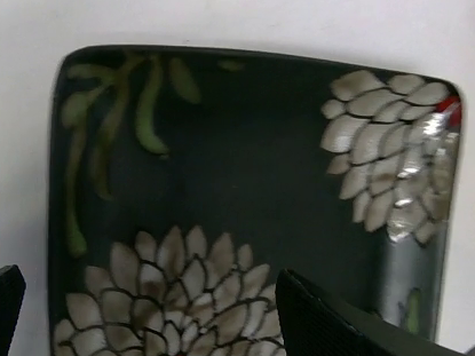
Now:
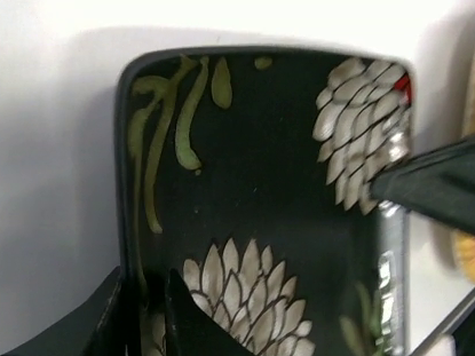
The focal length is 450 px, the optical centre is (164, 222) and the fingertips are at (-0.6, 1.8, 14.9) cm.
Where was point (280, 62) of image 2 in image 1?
[258, 66]
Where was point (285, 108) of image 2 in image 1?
[279, 112]
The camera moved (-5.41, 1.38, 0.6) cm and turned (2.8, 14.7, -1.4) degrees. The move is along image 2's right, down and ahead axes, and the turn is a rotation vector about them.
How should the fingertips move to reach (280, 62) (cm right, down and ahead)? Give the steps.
In image 1: (258, 66)
Lens distortion: small
With the camera's turn undone = (258, 66) rotated by (-2.8, -14.7, 1.4) degrees = (144, 94)
Disparity in x = 144 − 280 = -136 px
Pixels from centre = 144 − 164 = -20 px
Depth = (focal length × move right − pixels from centre × move ahead) / disparity = (450 × (-5.41) − (-20) × 0.6) / (-136) = (-2434.5 − (-12)) / (-136) = -2422.5 / (-136) = 17.8 cm
Right of the camera = (x − centre x) × depth / focal length = (280 − 164) × 17.8 / 450 = 4.6 cm
Down from the camera = (y − centre y) × depth / focal length = (62 − 222) × 17.8 / 450 = -6.3 cm
From the fingertips = (right, down, depth) − fingertips = (4.6, -6.3, 17.8) − (-0.6, 1.8, 14.9) = (5.2, -8.1, 2.9) cm
Between the fingers? no
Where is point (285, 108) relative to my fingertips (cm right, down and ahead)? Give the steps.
In image 1: (279, 112)
Lens distortion: small
With the camera's turn undone = (279, 112) rotated by (-2.8, -14.7, 1.4) degrees = (163, 140)
Disparity in x = 163 − 285 = -122 px
Pixels from centre = 163 − 164 = -1 px
Depth = (focal length × move right − pixels from centre × move ahead) / disparity = (450 × (-5.41) − (-1) × 0.6) / (-122) = (-2434.5 − (-0.6)) / (-122) = -2433.9 / (-122) = 19.9 cm
Right of the camera = (x − centre x) × depth / focal length = (285 − 164) × 19.9 / 450 = 5.4 cm
Down from the camera = (y − centre y) × depth / focal length = (108 − 222) × 19.9 / 450 = -5.0 cm
From the fingertips = (right, down, depth) − fingertips = (5.4, -5.0, 19.9) − (-0.6, 1.8, 14.9) = (6.0, -6.8, 5.0) cm
Between the fingers? no
